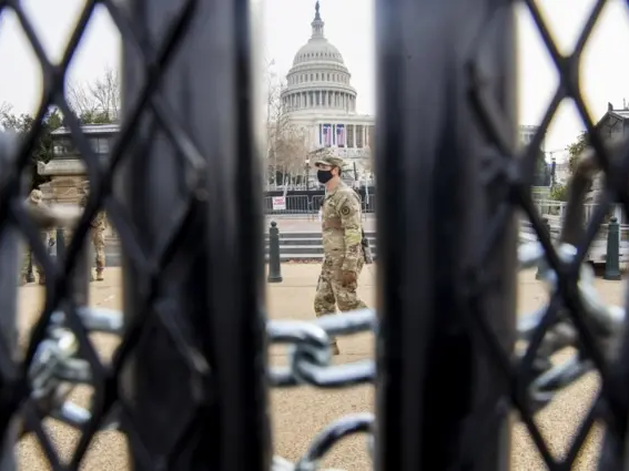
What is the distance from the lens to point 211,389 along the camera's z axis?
613 millimetres

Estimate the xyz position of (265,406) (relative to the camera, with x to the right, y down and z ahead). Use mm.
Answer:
(-57, 198, 652)

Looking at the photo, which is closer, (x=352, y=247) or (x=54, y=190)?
(x=54, y=190)

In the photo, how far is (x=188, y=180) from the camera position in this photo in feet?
1.95

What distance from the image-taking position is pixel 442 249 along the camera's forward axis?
1.96 ft

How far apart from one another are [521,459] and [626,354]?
8.32ft

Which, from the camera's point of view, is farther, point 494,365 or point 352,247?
point 352,247

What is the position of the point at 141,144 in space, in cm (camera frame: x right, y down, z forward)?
(-19, -10, 61)

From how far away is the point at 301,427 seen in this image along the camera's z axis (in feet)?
10.5

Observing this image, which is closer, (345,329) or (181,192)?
(181,192)

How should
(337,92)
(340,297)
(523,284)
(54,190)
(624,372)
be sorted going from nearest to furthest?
1. (624,372)
2. (523,284)
3. (54,190)
4. (340,297)
5. (337,92)

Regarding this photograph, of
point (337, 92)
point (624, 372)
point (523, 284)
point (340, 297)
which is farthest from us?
point (337, 92)

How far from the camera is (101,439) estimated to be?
123 inches

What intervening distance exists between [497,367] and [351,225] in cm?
410

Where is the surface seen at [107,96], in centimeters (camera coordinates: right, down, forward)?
(-72, -48, 196)

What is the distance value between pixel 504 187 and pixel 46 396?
0.60 metres

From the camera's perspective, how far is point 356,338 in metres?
5.10

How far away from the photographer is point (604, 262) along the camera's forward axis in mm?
7531

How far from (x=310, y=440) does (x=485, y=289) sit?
2.66 meters

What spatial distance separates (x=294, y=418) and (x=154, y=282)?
2926 mm

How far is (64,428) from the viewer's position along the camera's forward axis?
10.8ft

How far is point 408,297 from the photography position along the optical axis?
61 centimetres

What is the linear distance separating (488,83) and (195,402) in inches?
18.3
